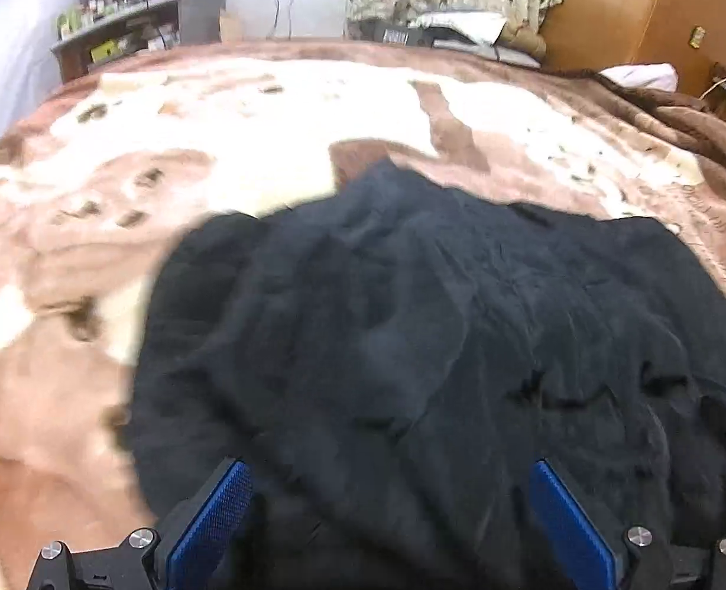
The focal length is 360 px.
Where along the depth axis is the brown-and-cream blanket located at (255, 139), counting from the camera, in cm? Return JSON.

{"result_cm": 39.3}

